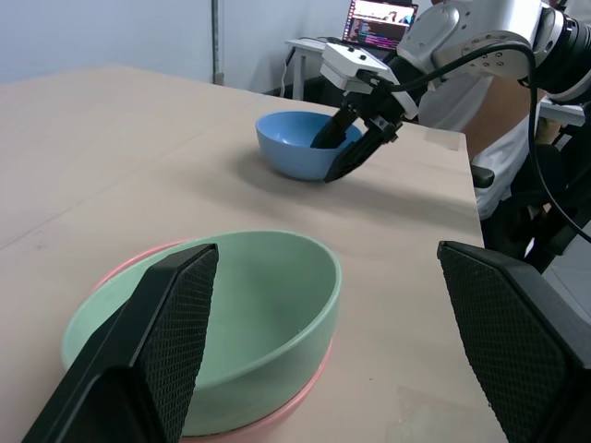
What's farther from the viewpoint: the spot at column 235, row 239 or the spot at column 243, row 385? -> The spot at column 235, row 239.
Is the spot at column 98, row 193 located more distant from the camera compared to the spot at column 500, row 269? Yes or no? -> Yes.
Is the spot at column 350, row 218 nearer the camera than the spot at column 550, row 359 is? Yes or no? -> No.
please estimate depth for the spot at column 562, row 334 -> Around 0.058 metres.
